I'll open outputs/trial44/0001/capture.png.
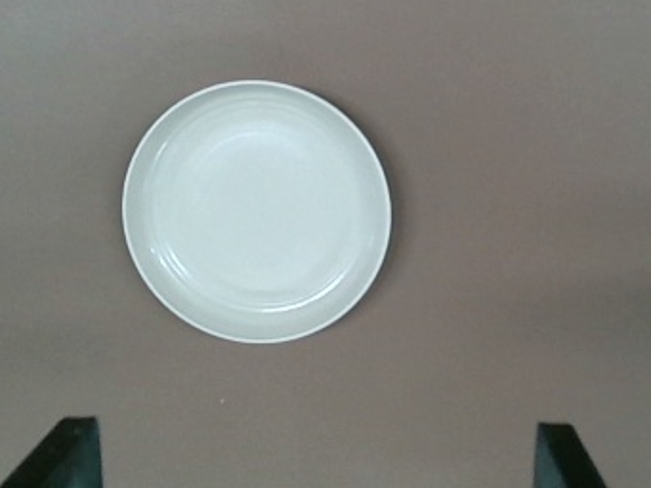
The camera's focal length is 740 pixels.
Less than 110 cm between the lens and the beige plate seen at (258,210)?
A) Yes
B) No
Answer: A
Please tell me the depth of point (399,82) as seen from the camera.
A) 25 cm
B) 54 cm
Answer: B
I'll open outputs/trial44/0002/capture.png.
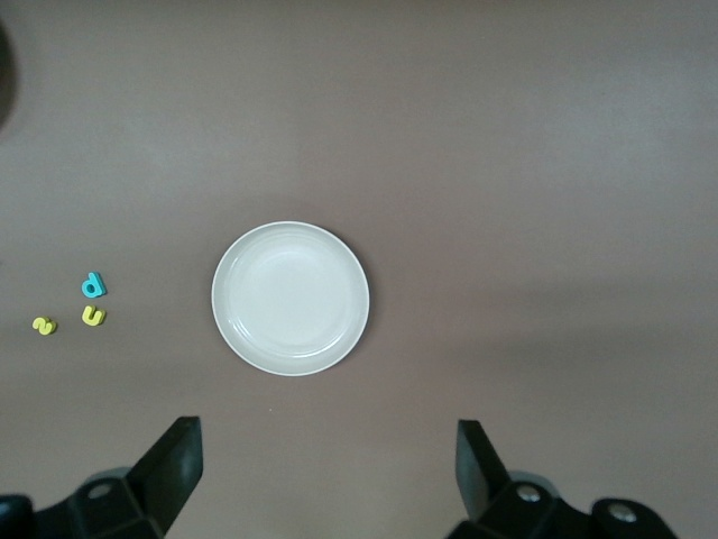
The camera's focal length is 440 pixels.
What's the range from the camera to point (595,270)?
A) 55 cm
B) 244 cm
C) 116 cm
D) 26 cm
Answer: A
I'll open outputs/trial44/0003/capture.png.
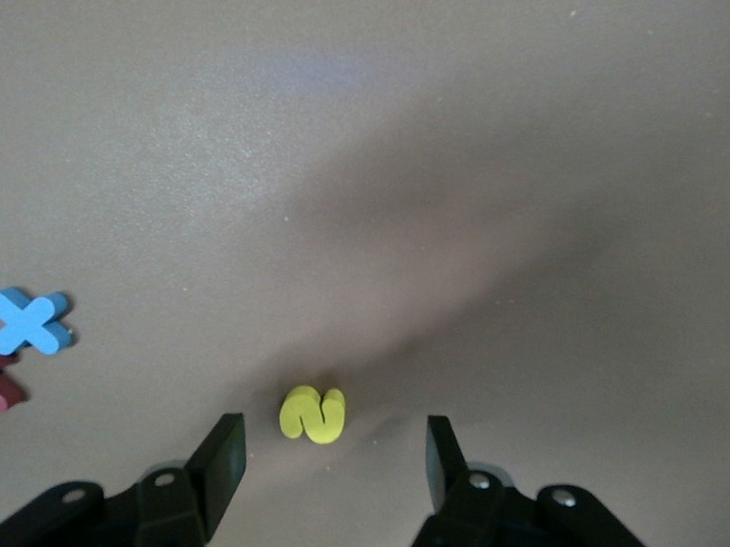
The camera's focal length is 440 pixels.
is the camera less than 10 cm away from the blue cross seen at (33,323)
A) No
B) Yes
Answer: A
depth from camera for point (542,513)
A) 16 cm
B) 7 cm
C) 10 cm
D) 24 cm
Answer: C
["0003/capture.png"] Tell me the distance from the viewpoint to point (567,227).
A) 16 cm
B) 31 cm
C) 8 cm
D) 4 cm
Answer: A
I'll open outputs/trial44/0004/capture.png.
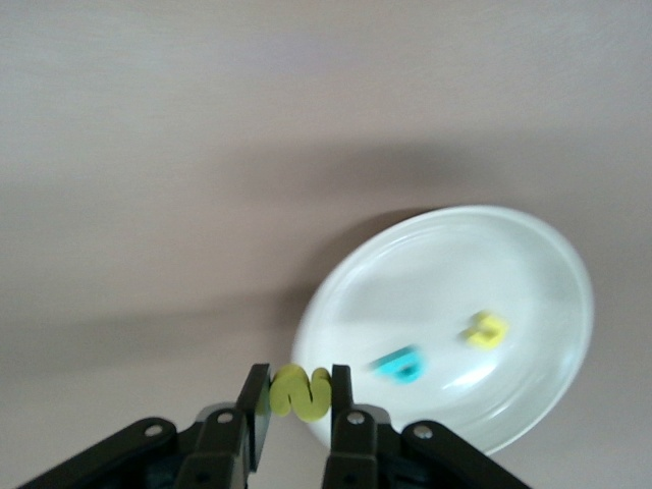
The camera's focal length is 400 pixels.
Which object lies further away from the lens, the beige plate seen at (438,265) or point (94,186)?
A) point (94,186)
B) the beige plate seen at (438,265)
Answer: B
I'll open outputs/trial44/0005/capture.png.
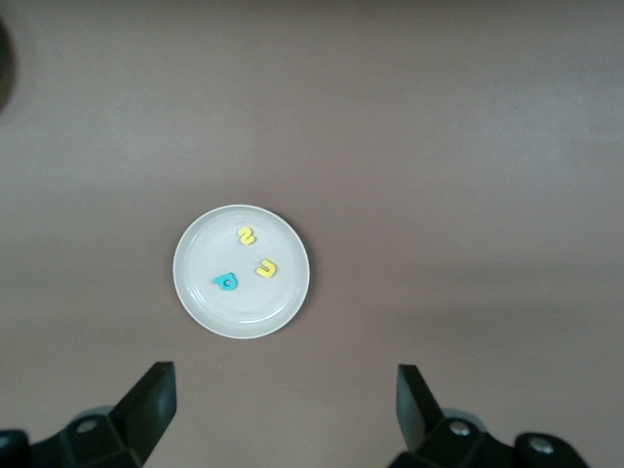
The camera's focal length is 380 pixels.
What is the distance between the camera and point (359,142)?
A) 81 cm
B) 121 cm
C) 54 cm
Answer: C
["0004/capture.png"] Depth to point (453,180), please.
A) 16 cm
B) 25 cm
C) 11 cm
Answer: B
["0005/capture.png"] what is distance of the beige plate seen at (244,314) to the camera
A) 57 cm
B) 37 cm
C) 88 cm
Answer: A
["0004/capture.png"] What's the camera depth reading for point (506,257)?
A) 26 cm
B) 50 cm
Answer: A
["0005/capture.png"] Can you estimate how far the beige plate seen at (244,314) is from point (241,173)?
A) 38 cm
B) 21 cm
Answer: B
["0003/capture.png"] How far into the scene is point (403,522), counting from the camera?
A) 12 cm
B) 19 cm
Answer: B
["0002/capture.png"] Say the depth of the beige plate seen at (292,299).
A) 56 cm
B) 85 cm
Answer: A
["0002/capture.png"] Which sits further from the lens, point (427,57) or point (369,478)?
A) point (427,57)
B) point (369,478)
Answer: B
